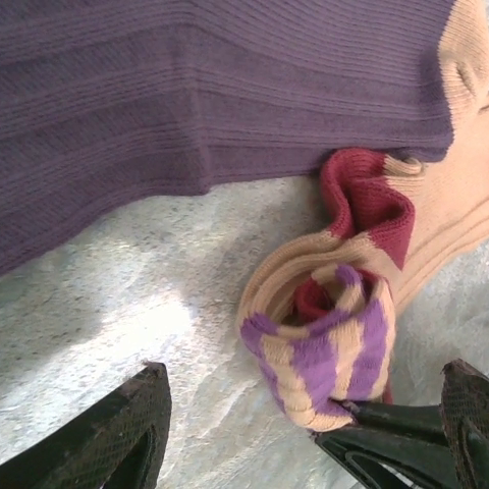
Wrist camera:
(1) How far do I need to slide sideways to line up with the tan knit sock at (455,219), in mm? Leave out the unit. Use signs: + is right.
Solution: +80
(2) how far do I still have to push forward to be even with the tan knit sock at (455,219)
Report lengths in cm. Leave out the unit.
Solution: 12.4
